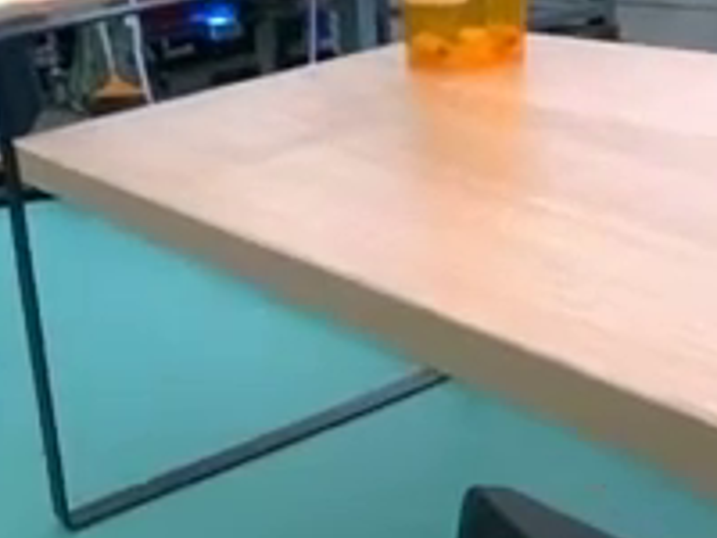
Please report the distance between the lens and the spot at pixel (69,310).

Roughly 60.6 centimeters

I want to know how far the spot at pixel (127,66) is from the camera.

Roughly 361.5 centimeters

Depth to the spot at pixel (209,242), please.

Roughly 27.9 centimeters

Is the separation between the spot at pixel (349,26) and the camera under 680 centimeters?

Yes

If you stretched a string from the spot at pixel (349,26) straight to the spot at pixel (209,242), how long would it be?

Roughly 336.7 centimeters

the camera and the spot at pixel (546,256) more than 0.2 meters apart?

Yes

